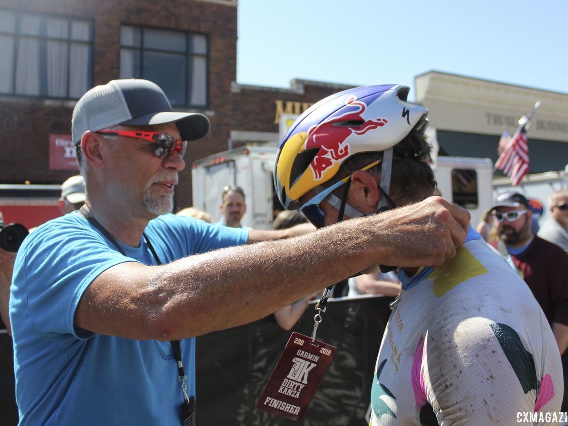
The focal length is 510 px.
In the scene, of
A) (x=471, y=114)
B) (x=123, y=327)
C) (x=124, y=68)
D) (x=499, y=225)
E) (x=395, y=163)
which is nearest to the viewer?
(x=123, y=327)

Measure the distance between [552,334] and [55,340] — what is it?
1.53 metres

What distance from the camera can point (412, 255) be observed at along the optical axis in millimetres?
1314

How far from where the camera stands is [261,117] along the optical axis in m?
17.9

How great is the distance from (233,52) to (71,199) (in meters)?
13.8

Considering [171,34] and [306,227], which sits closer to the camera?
[306,227]

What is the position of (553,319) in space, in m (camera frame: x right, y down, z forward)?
(2.12, 0.84, 3.97)

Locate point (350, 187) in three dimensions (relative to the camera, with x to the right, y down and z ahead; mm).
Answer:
(224, -87, 1692)

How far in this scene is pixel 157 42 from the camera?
663 inches

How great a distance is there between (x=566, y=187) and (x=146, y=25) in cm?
1345

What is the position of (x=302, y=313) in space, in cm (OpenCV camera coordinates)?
(16, 83, 416)

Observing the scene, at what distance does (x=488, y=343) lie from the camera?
3.97ft

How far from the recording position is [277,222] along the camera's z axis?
18.1ft

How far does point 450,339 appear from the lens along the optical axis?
128cm

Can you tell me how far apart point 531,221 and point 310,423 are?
2868 millimetres

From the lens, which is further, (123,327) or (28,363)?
(28,363)

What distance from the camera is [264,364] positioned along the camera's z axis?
13.3 ft

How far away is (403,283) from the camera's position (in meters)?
1.73

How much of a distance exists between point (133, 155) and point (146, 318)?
1081 millimetres

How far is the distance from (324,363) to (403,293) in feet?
1.59

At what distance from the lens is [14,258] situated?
3514 mm

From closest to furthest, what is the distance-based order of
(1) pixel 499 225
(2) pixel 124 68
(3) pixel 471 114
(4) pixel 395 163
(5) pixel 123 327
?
(5) pixel 123 327 < (4) pixel 395 163 < (1) pixel 499 225 < (2) pixel 124 68 < (3) pixel 471 114

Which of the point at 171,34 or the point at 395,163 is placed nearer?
the point at 395,163
